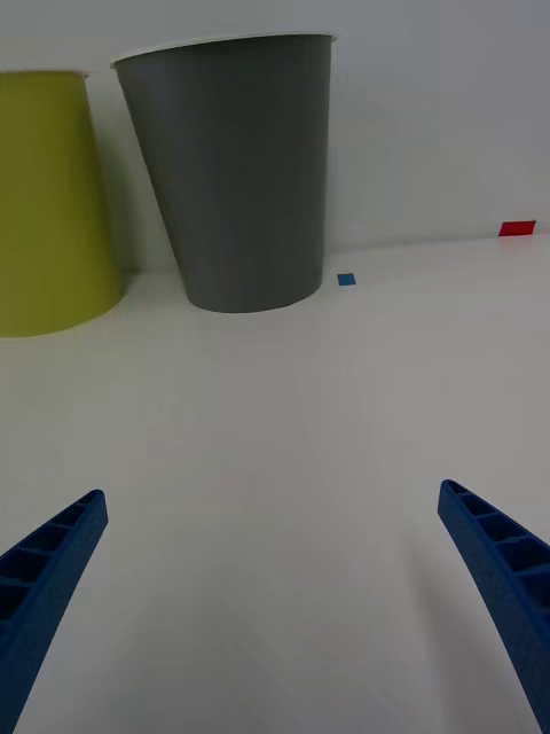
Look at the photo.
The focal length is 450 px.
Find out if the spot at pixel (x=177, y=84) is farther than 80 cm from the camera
no
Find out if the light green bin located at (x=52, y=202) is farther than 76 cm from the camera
no
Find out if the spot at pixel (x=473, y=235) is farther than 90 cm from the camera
no
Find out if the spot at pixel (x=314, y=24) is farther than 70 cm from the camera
no
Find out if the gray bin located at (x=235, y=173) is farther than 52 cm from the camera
no
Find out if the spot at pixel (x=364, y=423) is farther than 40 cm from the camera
no
